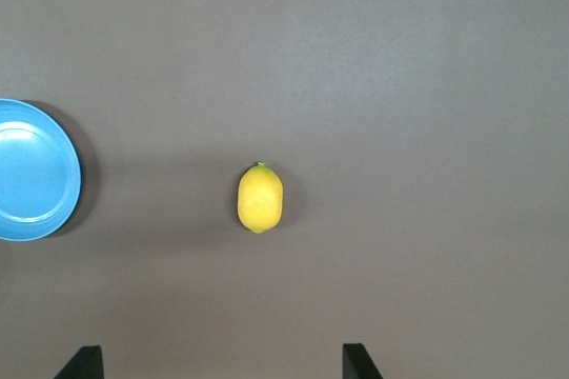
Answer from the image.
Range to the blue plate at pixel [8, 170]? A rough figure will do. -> It's about 57 cm away.
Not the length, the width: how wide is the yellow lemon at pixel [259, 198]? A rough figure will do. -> Approximately 6 cm.
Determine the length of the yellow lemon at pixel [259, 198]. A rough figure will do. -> My estimate is 9 cm.
